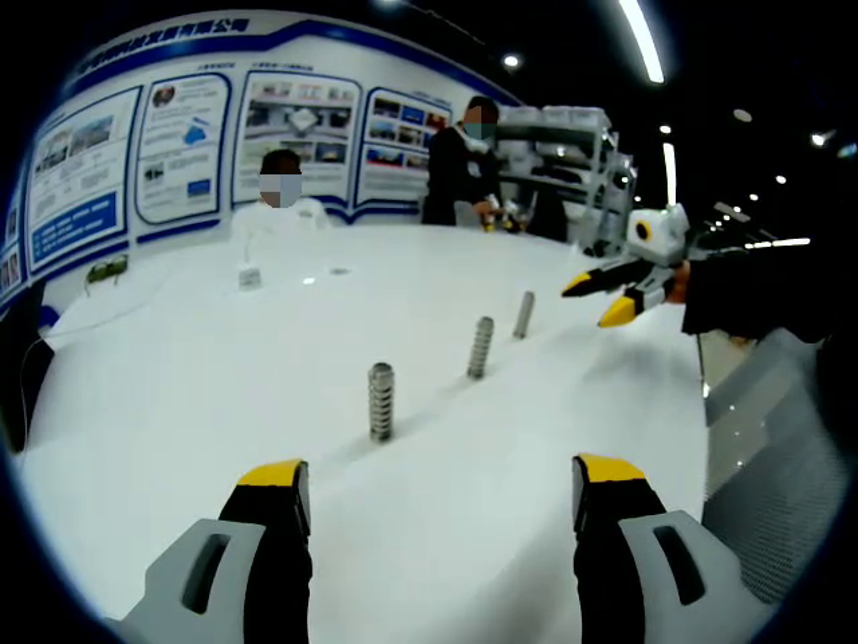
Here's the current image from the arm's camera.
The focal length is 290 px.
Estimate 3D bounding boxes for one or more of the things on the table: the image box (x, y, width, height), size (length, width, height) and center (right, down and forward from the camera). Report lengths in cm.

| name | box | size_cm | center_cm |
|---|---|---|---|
| silver metal spring | [369, 362, 25, 79] | [1.4, 0.8, 5.8] | [-2.9, 5.3, 16.7] |

